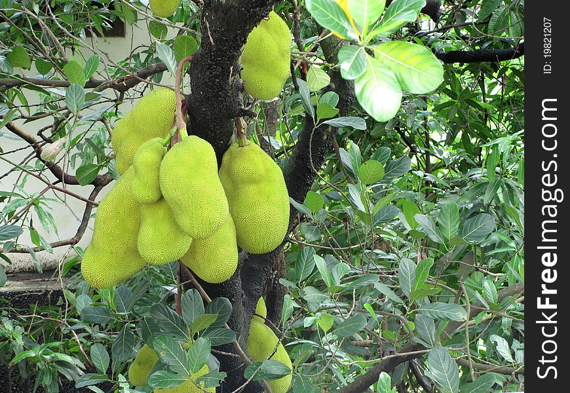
Side to side, the width of the green leaf seen at (411, 65) is about 10 cm.
Measured end to end, the jackfruit seen at (114, 238) is approximately 37 cm.
In real life, the fruit stem seen at (179, 97) is about 24 cm long.
The width of the bunch of jackfruit seen at (181, 202) is 58 cm.
The true length of the green leaf seen at (411, 65), not its pixel size, is 15 cm.
As for the green leaf seen at (411, 65) and the fruit stem seen at (179, 97), the farther away is the fruit stem.
